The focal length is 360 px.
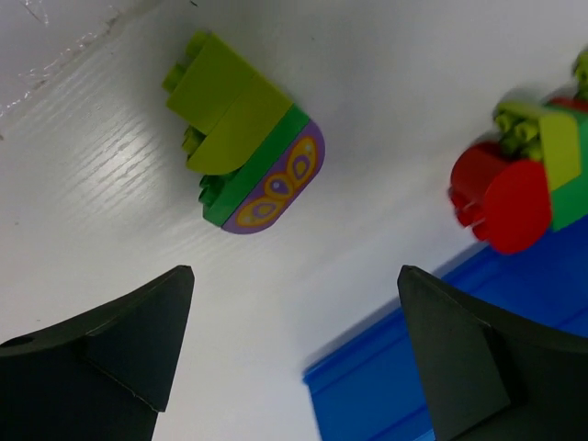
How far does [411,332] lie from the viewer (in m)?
0.135

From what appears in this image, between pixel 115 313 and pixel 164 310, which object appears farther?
pixel 164 310

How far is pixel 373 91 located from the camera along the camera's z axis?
17.8 centimetres

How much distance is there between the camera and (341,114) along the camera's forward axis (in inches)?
7.10

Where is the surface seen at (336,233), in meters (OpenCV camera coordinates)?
(0.021, 0.005, 0.217)

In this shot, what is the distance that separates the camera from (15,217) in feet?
0.560

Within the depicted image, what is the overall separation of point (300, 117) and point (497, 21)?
0.113 meters

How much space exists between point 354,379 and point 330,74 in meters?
0.194

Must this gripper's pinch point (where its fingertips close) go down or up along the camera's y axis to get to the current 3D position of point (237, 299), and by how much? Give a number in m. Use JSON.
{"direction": "down", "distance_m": 0.025}

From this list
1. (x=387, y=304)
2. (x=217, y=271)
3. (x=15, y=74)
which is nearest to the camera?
(x=15, y=74)

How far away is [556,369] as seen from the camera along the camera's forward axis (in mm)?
60

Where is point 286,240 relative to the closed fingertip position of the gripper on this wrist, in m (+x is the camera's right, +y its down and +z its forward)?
(-0.006, -0.013, 0.063)

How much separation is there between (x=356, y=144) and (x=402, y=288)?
82mm

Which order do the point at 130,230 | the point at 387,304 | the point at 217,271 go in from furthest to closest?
1. the point at 387,304
2. the point at 217,271
3. the point at 130,230

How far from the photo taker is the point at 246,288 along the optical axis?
22.3 centimetres

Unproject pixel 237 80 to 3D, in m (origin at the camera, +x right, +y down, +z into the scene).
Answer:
(-0.024, -0.054, 0.135)

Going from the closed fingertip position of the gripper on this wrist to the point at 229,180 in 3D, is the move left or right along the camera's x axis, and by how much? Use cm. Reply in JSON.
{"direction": "left", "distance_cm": 2.8}

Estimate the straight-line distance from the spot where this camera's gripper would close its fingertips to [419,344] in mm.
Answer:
54

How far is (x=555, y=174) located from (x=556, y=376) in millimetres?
167

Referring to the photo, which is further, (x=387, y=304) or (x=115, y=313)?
(x=387, y=304)

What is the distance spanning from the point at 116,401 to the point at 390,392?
7.13 inches

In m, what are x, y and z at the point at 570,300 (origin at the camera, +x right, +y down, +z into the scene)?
(0.146, 0.041, 0.194)

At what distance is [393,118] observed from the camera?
18.7 cm

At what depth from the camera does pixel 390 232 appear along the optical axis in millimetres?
225

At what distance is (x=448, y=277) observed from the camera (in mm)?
252

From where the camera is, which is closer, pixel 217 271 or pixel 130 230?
pixel 130 230

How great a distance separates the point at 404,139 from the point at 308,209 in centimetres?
6.4
